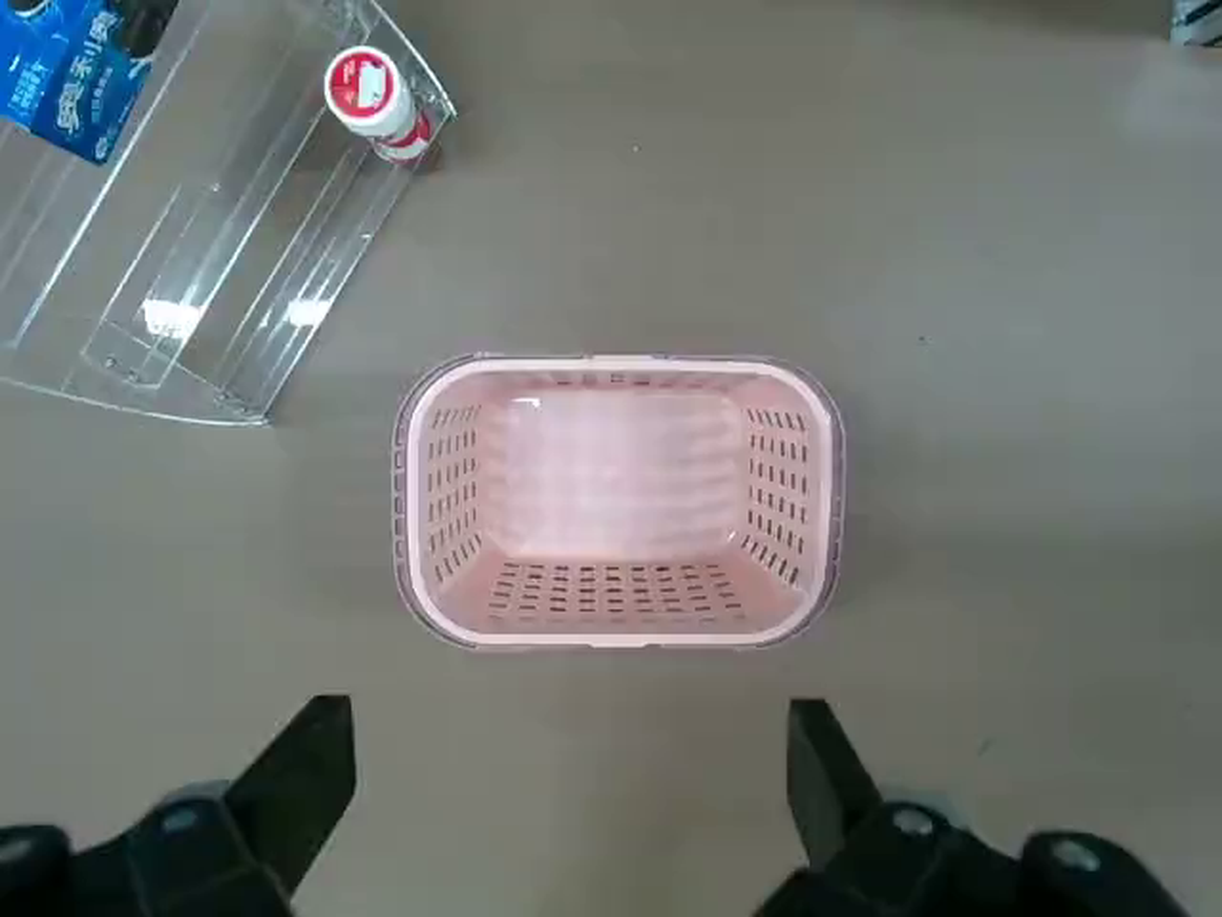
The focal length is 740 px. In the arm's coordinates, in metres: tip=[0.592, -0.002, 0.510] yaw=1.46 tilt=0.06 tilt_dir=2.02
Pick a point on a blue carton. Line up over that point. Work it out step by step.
Blue carton: pixel (73, 56)
Where the gripper would land: (583, 473)
Error right in the image ≈ -0.259 m
Error up in the image ≈ 0.245 m
Image right, in the arm's axes = (cos(yaw), sin(yaw)) = (cos(1.46), sin(1.46)) = (0.111, 0.994)
Image up, in the arm's axes = (-sin(yaw), cos(yaw)) = (-0.994, 0.111)
Move = error right × image right + error up × image up = -0.259 × (0.111, 0.994) + 0.245 × (-0.994, 0.111) = (-0.272, -0.230) m
Goal = tip + move = (0.592, -0.002) + (-0.272, -0.230) = (0.320, -0.232) m
Distance to move = √((-0.272)² + (-0.230)²) = 0.356 m
Lined up before the move (within 0.02 m)? 0.356 ≥ 0.02, so no
